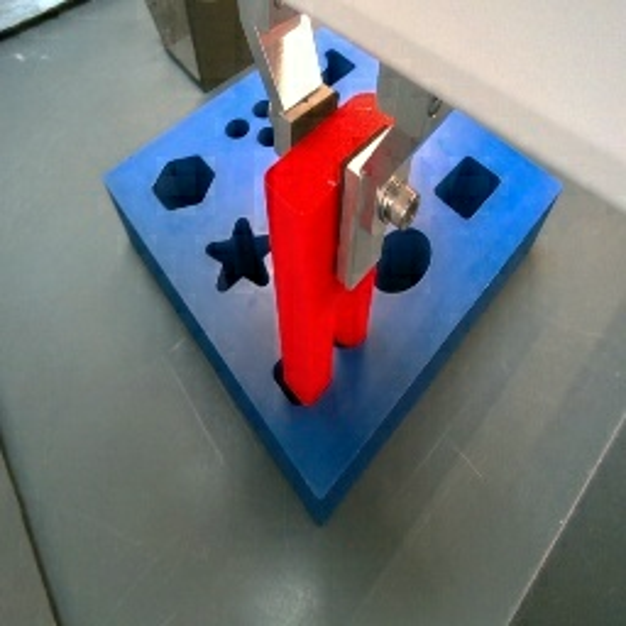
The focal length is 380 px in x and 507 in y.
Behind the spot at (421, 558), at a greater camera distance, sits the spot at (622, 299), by 6.8 cm.
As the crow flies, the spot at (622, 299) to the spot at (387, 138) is 26.7 cm.
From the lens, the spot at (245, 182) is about 26.6 cm away.
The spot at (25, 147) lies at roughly 36.6 cm from the camera.
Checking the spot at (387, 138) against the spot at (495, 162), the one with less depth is the spot at (387, 138).
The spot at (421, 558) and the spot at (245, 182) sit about 20.8 cm from each other.
